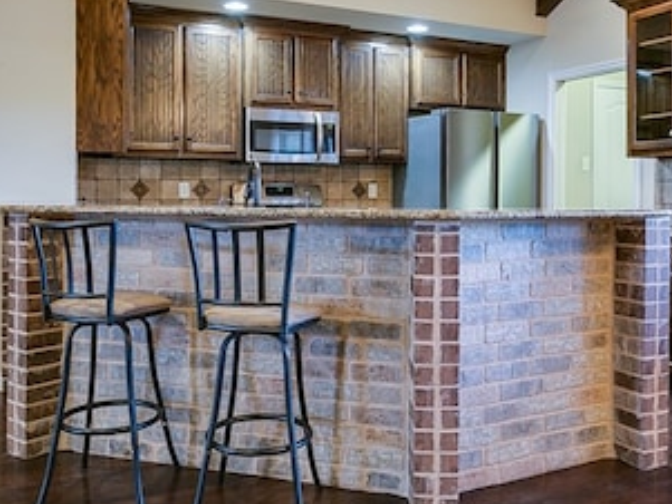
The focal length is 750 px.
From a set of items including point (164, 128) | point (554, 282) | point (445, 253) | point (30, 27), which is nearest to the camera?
point (445, 253)

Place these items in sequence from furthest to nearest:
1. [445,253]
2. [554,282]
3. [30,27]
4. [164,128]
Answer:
1. [164,128]
2. [30,27]
3. [554,282]
4. [445,253]

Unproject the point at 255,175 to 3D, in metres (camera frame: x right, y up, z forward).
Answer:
(-0.58, 0.57, 5.46)

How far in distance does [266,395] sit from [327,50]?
3.29 m

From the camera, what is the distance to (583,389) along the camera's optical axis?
9.98 feet

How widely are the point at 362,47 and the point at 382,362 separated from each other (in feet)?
11.3

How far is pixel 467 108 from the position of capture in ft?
19.7

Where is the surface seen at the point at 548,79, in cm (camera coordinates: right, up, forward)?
(164, 134, 565)

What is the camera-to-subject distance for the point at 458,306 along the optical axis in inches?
98.3

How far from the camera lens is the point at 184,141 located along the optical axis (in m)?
5.08

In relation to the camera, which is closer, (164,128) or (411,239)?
(411,239)

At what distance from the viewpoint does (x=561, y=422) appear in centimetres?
300

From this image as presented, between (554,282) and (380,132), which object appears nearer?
(554,282)

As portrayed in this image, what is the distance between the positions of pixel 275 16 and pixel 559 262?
3117mm

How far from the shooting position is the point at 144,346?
10.1ft

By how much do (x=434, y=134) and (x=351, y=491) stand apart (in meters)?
3.31

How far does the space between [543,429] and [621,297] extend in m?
0.62

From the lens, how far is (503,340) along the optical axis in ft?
9.26

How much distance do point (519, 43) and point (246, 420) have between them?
14.2 feet

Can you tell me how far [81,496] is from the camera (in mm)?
2760

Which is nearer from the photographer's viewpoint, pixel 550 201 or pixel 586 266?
pixel 586 266

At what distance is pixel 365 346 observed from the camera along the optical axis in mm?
2745

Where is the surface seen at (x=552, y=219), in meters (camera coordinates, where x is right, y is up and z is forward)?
(0.82, 0.13, 2.81)
